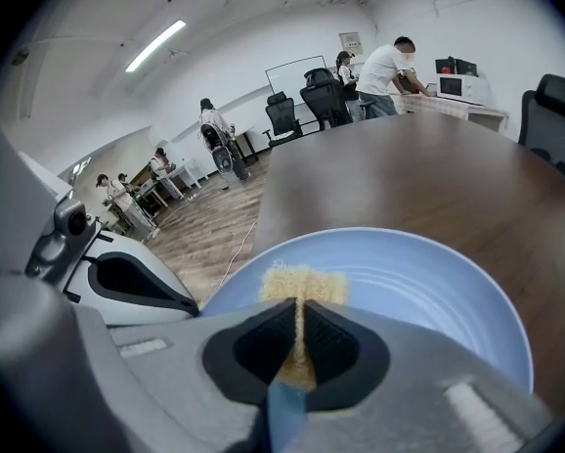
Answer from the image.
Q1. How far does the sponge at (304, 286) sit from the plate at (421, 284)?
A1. ~0.1 m

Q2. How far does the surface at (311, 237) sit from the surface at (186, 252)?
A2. ~2.1 m

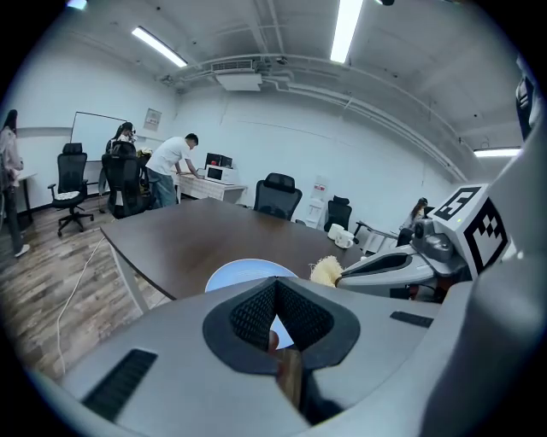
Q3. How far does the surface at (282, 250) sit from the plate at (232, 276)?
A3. ~0.3 m

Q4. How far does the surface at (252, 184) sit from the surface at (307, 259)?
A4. ~2.7 m

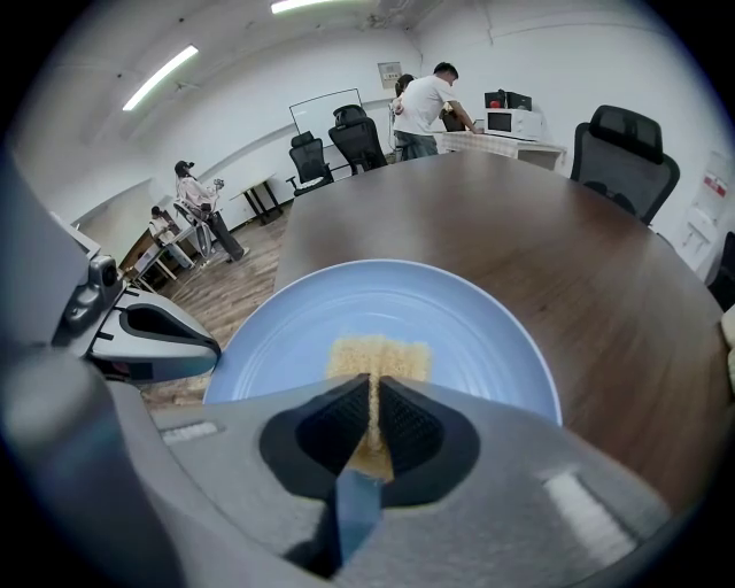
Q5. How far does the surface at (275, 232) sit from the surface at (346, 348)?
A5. ~3.0 m

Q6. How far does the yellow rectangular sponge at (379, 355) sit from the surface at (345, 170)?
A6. ~3.9 m

